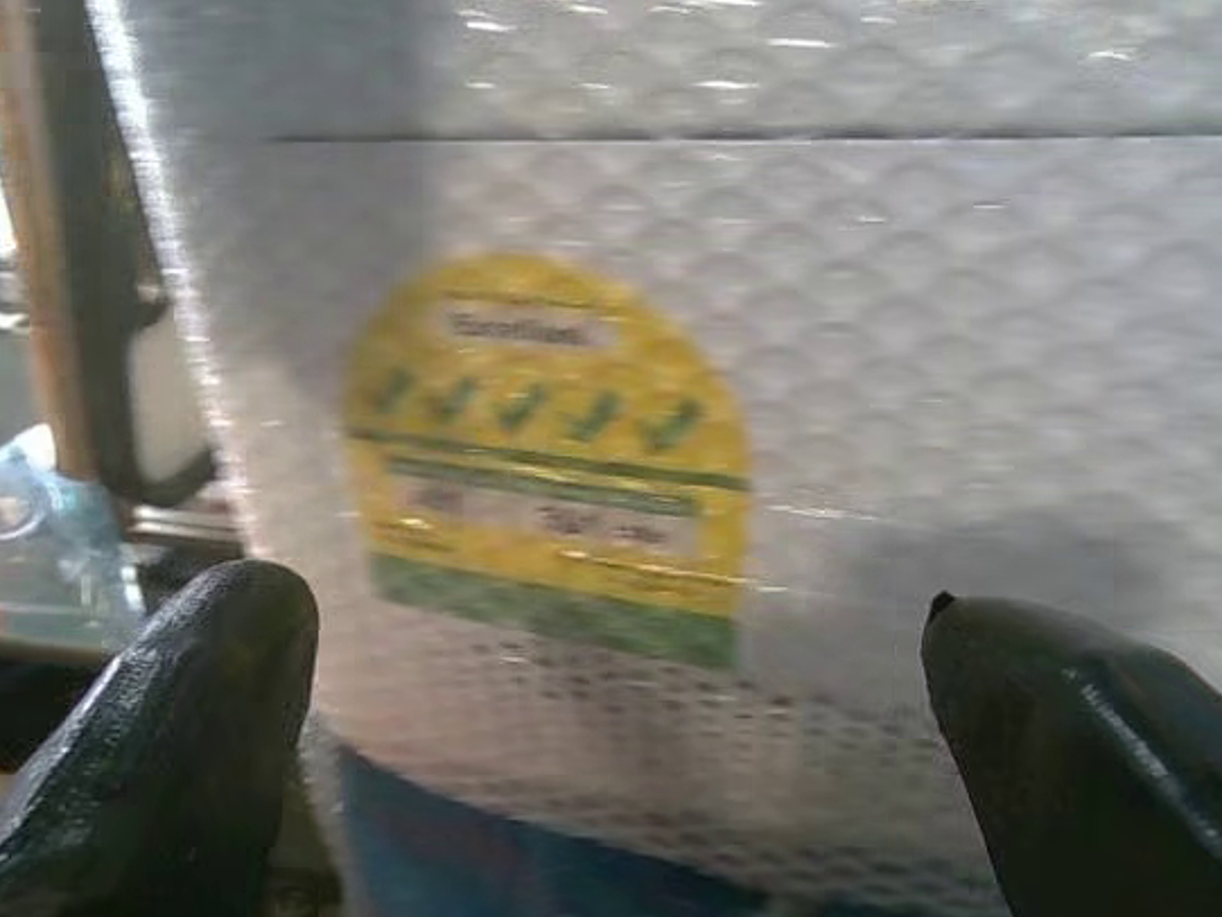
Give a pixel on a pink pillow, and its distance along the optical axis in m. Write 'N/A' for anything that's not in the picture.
N/A

At which pixel can you see a yellow sticker, and how far away, in m? Write 'N/A' for anything that's not in the picture.
<550, 452>, 0.165 metres

